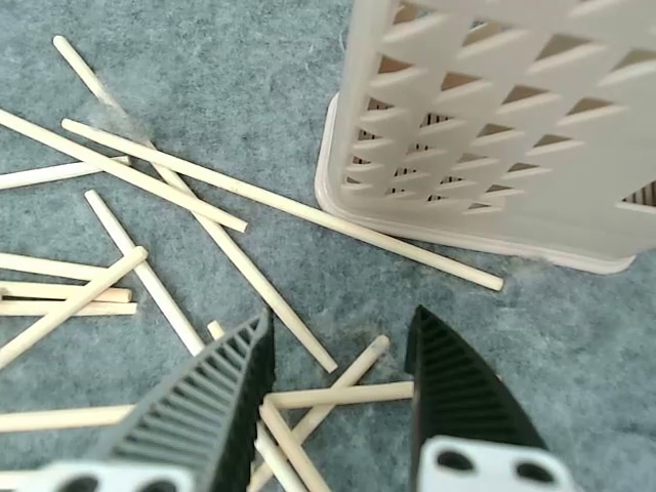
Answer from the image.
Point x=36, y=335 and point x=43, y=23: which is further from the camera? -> Point x=43, y=23, it's more distant.
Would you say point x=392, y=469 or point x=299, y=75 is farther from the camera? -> Point x=299, y=75 is the more distant one.
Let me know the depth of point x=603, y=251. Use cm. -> About 19.9 centimeters from the camera.
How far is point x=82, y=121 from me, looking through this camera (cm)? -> Depth: 21.9 centimeters.
